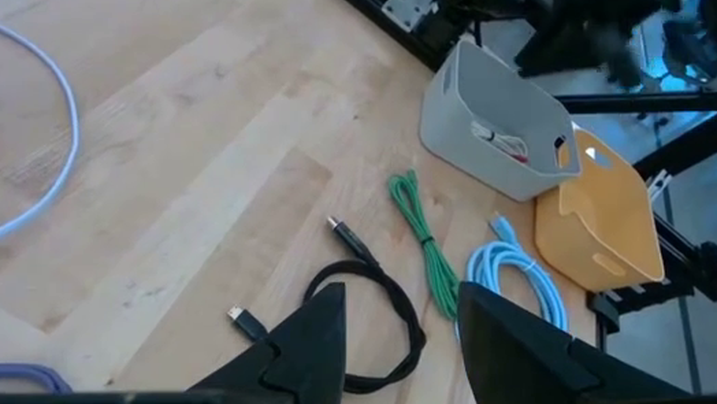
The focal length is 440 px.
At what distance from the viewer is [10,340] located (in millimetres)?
253

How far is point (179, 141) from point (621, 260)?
0.480 metres

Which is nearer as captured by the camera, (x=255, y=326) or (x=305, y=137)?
(x=255, y=326)

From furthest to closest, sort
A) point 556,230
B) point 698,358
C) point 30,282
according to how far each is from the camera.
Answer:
point 698,358 > point 556,230 > point 30,282

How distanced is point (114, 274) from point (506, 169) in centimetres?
43.1

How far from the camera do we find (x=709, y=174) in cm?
369.6

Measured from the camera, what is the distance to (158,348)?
0.948 ft

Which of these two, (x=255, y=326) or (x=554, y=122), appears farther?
(x=554, y=122)

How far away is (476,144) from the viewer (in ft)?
1.688

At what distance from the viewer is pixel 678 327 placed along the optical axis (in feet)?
7.595

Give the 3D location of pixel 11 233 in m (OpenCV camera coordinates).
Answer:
(-0.222, 0.020, 0.280)

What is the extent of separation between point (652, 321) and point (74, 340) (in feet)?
8.628

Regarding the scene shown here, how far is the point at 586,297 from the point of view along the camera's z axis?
1.830 feet

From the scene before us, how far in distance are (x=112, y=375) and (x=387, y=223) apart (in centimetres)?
27.0

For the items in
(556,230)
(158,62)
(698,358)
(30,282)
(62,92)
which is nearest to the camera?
(30,282)

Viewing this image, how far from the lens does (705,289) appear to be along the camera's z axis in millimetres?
723

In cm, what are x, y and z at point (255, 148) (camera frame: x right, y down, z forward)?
(-9.6, -4.9, 41.4)

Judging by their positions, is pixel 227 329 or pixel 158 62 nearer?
pixel 227 329

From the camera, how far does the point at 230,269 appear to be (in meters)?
0.342

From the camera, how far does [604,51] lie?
1.225ft

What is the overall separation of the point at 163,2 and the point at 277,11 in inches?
5.26

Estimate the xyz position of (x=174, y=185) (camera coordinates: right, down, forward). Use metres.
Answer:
(-0.147, -0.013, 0.354)

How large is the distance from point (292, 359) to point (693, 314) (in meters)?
3.142
